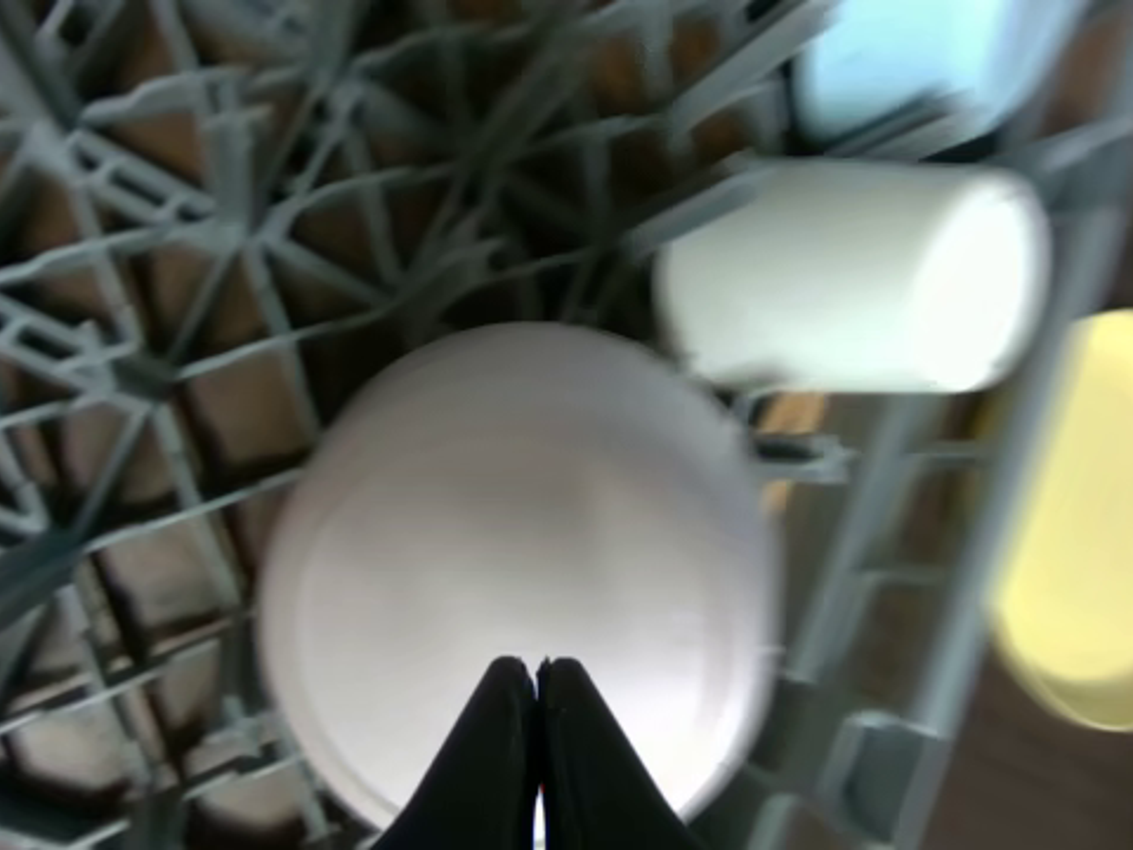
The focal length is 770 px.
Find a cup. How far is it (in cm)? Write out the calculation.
Location: (860, 286)
Edge pixels: (654, 273), (1044, 280)
Apparent size = √((1044 − 654)² + (280 − 273)²) = 390 px
Physical size ≈ 10.7 cm
Distance = focal length × physical size ÷ apparent size = 770 × 10.7 ÷ 390 = 21.1 cm
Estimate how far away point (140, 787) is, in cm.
21.2
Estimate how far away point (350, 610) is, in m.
0.142
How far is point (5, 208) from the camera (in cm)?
20.4
